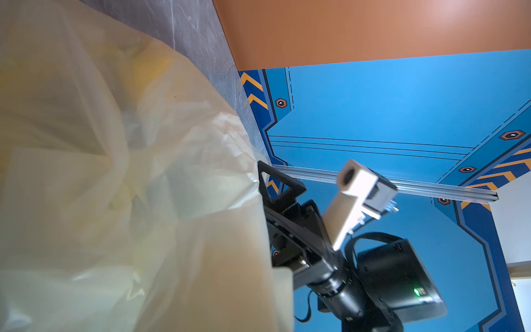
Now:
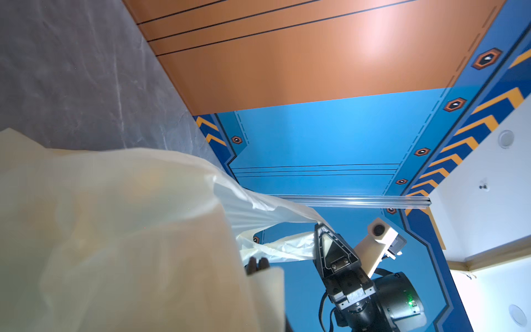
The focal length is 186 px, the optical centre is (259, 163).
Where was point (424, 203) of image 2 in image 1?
[488, 198]
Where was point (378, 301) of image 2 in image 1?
moved
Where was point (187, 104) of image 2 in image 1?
[233, 57]
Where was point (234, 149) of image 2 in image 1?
[276, 114]
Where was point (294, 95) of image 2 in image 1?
[364, 49]
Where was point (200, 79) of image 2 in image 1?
[254, 25]
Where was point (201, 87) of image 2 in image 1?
[253, 34]
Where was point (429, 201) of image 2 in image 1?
[496, 196]
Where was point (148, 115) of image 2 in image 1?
[199, 60]
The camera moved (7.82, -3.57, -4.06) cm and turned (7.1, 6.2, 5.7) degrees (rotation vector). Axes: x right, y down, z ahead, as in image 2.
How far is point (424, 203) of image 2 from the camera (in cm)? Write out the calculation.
In image 1: (488, 198)
Lens distortion: small
Corrected for the turn = (488, 198) rotated by (-7.1, -6.2, -5.7) degrees = (450, 197)
Disparity in x = 450 - 424 = 26 px
Pixels from centre = 450 - 259 = 191 px
Depth = (focal length * move right - pixels from centre * move ahead) / disparity = (186 * 7.82 - 191 * (-4.06)) / 26 = (1454.52 - (-775.46)) / 26 = 2229.98 / 26 = 85.8 cm
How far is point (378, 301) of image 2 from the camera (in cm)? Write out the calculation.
In image 1: it moved, so can't triangulate
Depth ≈ 30.9 cm
